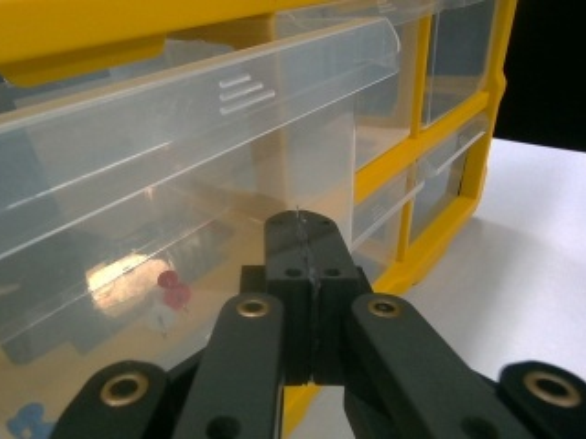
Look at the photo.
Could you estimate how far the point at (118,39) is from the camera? 8.7 cm
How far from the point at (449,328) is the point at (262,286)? 22.1 cm
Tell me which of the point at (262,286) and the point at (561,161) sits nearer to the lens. The point at (262,286)
